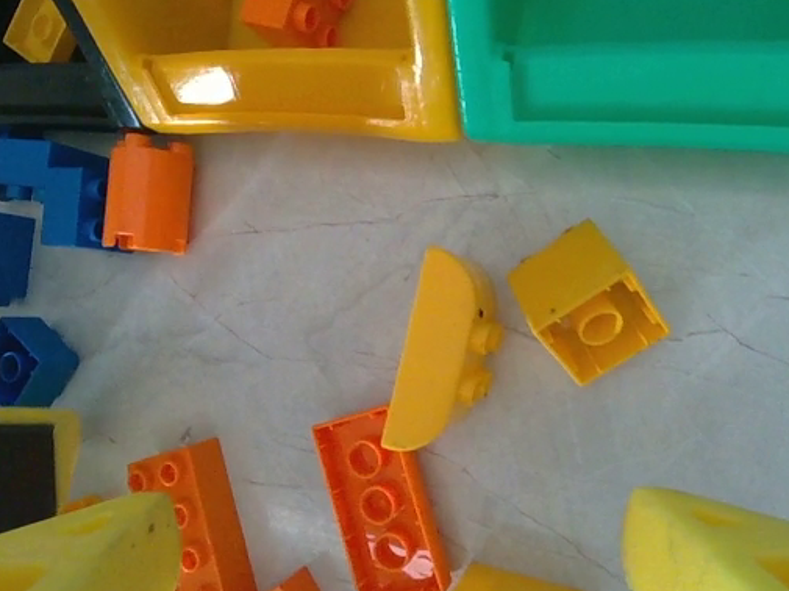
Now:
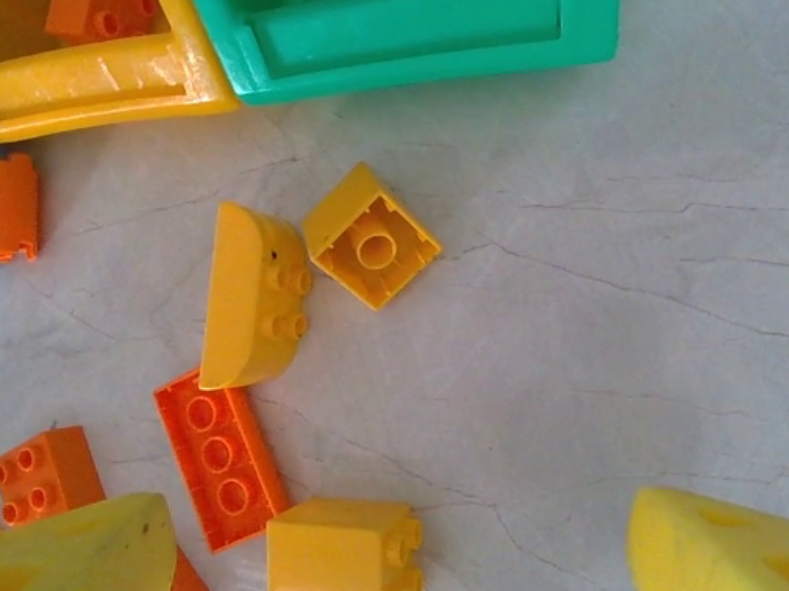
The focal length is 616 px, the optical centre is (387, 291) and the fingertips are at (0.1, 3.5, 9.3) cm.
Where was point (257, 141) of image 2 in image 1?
[452, 168]
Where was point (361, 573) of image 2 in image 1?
out of view
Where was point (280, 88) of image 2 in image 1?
[519, 130]
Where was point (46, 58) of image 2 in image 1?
[246, 56]
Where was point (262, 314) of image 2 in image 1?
[464, 378]
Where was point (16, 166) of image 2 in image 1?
[176, 157]
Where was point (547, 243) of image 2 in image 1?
out of view
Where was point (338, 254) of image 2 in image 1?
[557, 325]
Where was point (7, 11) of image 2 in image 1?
out of view
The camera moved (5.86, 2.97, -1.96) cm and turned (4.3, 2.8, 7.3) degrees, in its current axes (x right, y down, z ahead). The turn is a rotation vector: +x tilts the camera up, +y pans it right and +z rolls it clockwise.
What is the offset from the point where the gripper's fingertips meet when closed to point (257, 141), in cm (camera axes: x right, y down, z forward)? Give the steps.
Match in image 1: (452, 168)
Lens distortion: small
Corrected for the turn = (452, 168) rotated by (-4.3, -2.8, -7.3) degrees = (408, 210)
Parallax in x = 408 - 257 = 151 px
Pixels from centre = 408 - 387 = 21 px
Depth = (focal length * move right - pixels from centre * move ahead) / parallax = (616 * 5.86 - 21 * (-1.96)) / 151 = (3609.76 - (-41.16)) / 151 = 3650.92 / 151 = 24.2 cm
Right of the camera = (x - centre x) * depth / focal length = (257 - 387) * 24.2 / 616 = -5.1 cm
Down from the camera = (y - centre y) * depth / focal length = (141 - 291) * 24.2 / 616 = -5.9 cm
Offset = (right, down, depth) - fingertips = (-5.1, -5.9, 24.2) - (0.1, 3.5, 9.3) = (-5.2, -9.4, 14.9) cm
Between the fingers? no
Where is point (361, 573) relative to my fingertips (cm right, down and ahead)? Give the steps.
Match in image 1: out of view, so can't triangulate
Depth ~ 18.1 cm
Right of the camera = (x - centre x) * depth / focal length = (361 - 387) * 18.1 / 616 = -0.8 cm
Down from the camera = (y - centre y) * depth / focal length = (573 - 291) * 18.1 / 616 = 8.3 cm
Offset = (right, down, depth) - fingertips = (-0.8, 8.3, 18.1) - (0.1, 3.5, 9.3) = (-0.9, 4.8, 8.8) cm
Between the fingers? no
